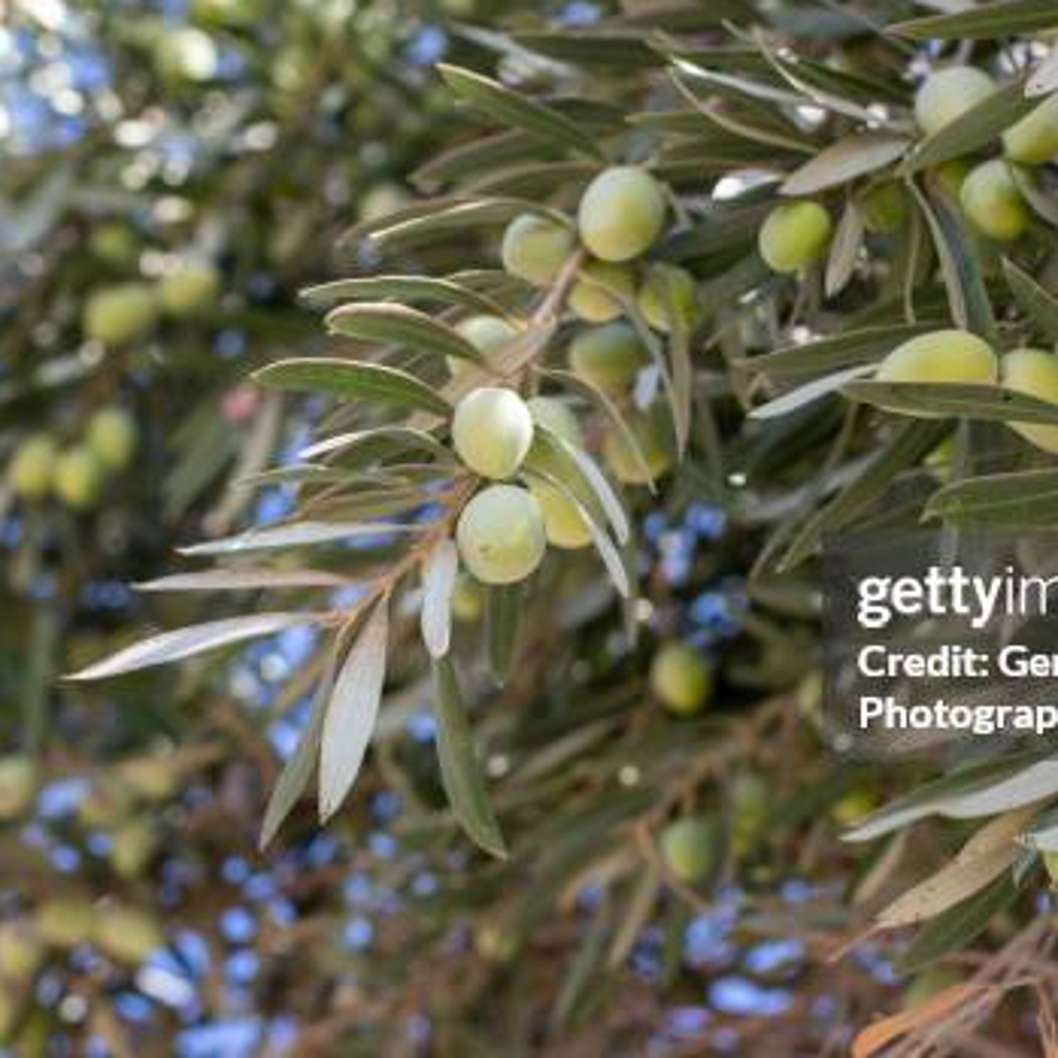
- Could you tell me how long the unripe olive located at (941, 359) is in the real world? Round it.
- 2 cm
